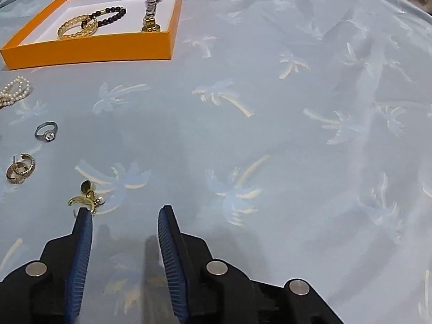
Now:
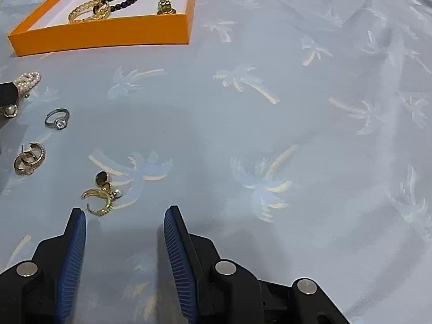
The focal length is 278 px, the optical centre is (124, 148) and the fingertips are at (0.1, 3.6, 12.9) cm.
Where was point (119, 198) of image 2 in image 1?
[102, 204]
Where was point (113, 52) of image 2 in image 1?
[99, 67]
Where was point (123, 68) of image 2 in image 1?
[108, 83]
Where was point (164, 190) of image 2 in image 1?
[143, 198]
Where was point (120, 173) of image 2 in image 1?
[103, 182]
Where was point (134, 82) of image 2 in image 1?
[118, 97]
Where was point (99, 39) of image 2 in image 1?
[86, 55]
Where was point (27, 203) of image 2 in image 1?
[20, 210]
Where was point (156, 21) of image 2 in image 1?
[140, 38]
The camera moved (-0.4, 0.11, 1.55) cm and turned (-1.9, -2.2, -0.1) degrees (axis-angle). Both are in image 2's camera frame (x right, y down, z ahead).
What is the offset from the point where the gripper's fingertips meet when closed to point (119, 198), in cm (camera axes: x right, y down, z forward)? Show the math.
Same point in image 1: (102, 204)
Lens distortion: small
With the camera's turn undone = (102, 204) rotated by (1.9, 2.2, 0.1) degrees = (113, 194)
Disparity in x = 113 − 119 = -6 px, too small to triangulate
Estimated depth ≈ 15.1 cm
Right of the camera = (x − centre x) × depth ÷ focal length = (119 − 124) × 15.1 ÷ 278 = -0.3 cm
Down from the camera = (y − centre y) × depth ÷ focal length = (198 − 148) × 15.1 ÷ 278 = 2.7 cm
From the fingertips = (right, down, depth) − fingertips = (-0.3, 2.7, 15.1) − (0.1, 3.6, 12.9) = (-0.4, -0.9, 2.2) cm
Between the fingers? no
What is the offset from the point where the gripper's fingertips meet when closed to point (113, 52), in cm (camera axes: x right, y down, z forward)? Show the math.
Same point in image 1: (99, 67)
Lens distortion: small
With the camera's turn undone = (99, 67) rotated by (1.9, 2.2, 0.1) degrees = (110, 57)
Disparity in y = 57 − 52 = 5 px, too small to triangulate
Estimated depth ≈ 25.9 cm
Right of the camera ≈ -1.1 cm
Down from the camera ≈ -9.3 cm
From the fingertips = (right, down, depth) − fingertips = (-1.1, -9.3, 25.9) − (0.1, 3.6, 12.9) = (-1.2, -12.9, 13.0) cm
Between the fingers? no
